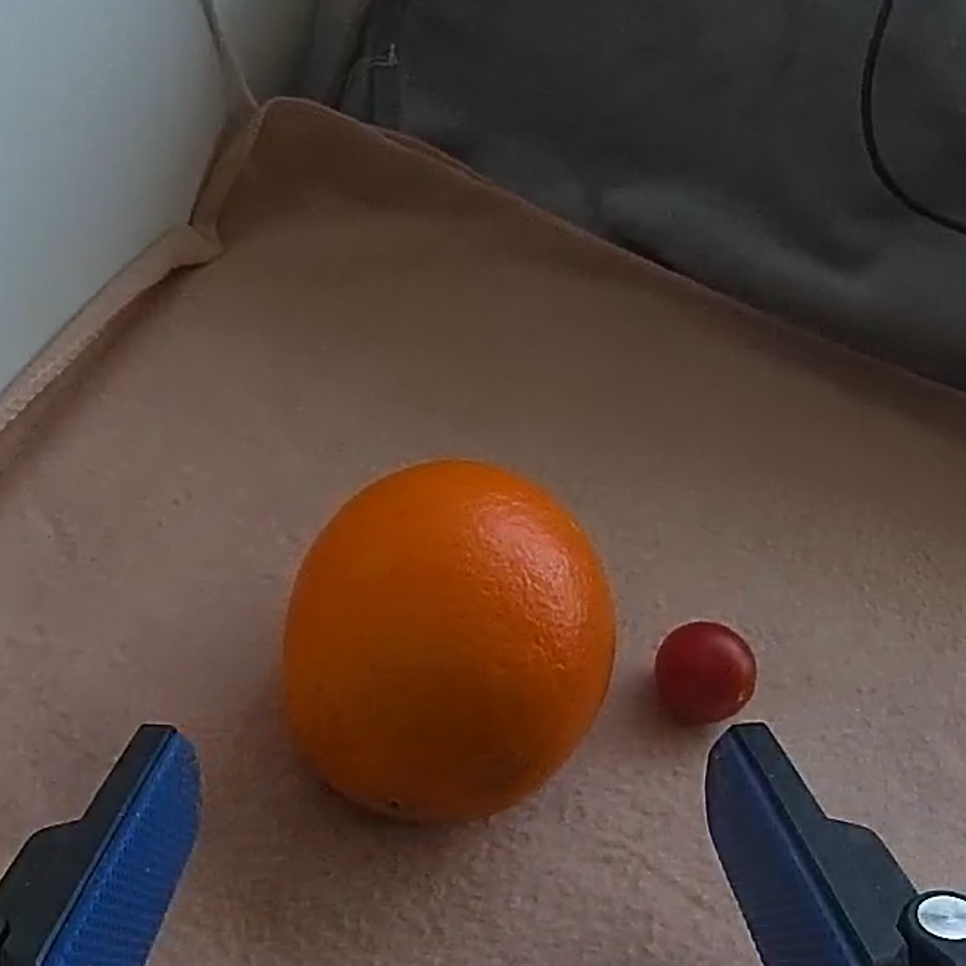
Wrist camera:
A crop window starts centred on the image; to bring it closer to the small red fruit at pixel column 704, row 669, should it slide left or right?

Right

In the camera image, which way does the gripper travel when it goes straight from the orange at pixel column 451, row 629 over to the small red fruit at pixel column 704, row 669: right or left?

Right

